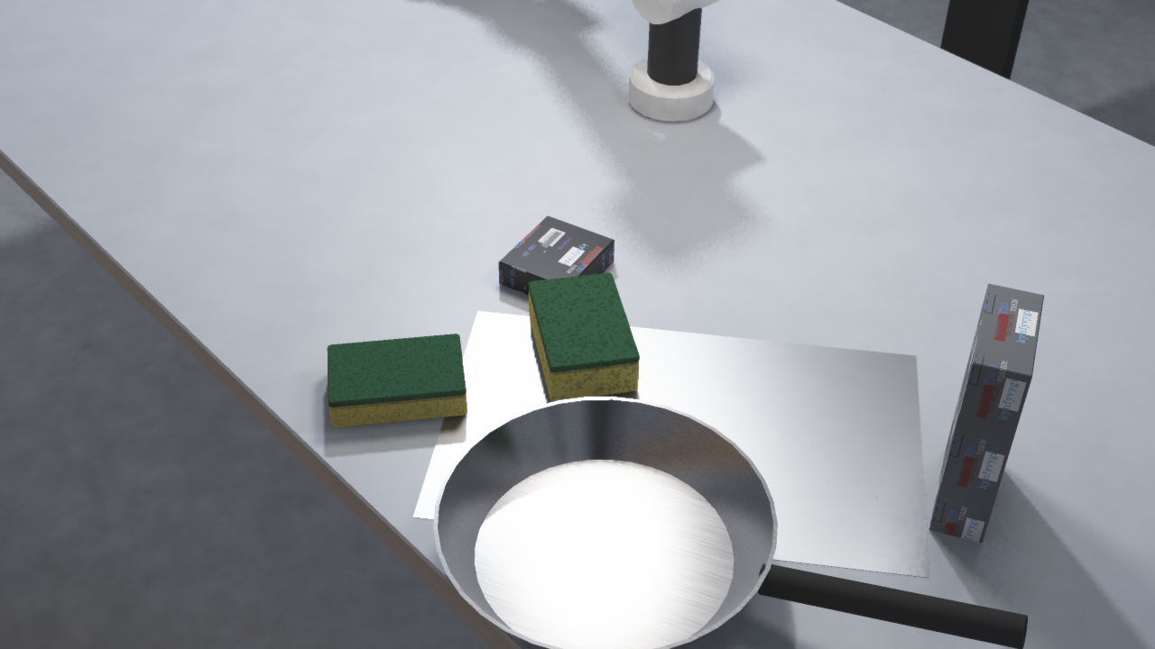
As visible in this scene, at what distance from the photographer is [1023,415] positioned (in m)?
1.111

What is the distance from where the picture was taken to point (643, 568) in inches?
38.70

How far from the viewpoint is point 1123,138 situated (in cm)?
142.5

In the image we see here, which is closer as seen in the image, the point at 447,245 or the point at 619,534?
the point at 619,534

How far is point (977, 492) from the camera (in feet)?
3.212

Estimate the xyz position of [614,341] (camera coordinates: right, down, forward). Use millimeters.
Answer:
(30, 13, 1117)

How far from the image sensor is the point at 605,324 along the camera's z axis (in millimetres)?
1132

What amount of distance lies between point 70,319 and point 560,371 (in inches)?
70.16

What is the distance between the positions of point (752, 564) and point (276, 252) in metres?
0.553

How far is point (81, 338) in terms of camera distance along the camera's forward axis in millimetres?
2568

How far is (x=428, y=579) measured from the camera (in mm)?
1005

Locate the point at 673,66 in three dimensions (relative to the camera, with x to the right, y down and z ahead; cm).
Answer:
(9.8, -26.4, 141.5)

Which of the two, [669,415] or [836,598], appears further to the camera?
[669,415]

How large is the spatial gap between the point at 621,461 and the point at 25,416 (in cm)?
167.4

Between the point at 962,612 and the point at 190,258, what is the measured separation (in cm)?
74.9

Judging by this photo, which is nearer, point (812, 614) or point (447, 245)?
point (812, 614)

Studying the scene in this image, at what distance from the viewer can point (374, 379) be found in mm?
1095
